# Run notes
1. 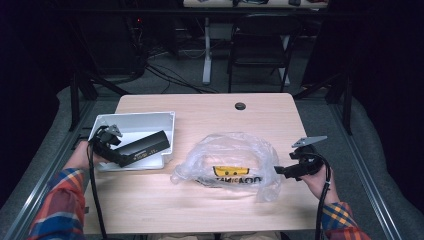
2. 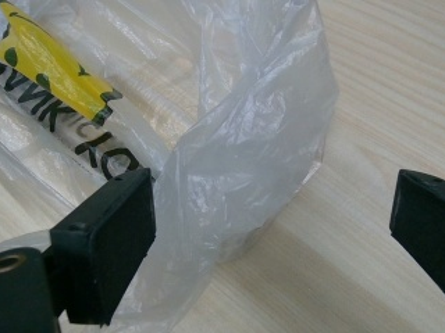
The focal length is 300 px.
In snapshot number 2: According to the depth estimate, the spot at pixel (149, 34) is twenty-five centimetres from the camera.
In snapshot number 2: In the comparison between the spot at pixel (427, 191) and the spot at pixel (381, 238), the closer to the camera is the spot at pixel (427, 191).
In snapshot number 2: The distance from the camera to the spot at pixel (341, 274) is sixteen centimetres.
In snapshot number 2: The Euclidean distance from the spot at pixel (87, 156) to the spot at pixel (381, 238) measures nineteen centimetres.
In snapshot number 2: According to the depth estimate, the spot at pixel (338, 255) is sixteen centimetres from the camera.
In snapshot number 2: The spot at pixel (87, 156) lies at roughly twenty-one centimetres from the camera.
